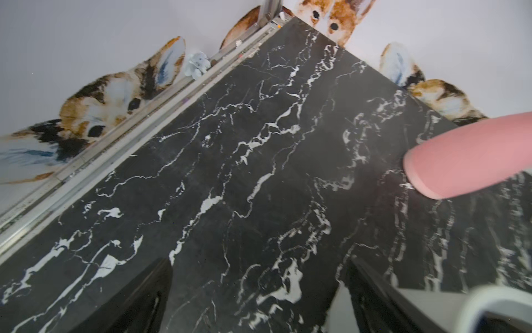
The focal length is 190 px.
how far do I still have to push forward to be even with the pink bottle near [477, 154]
13 centimetres in the pointing direction.
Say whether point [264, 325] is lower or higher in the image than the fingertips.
In the image, point [264, 325] appears lower than the fingertips.
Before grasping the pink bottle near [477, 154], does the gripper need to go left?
No.
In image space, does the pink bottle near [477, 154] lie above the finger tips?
Yes.
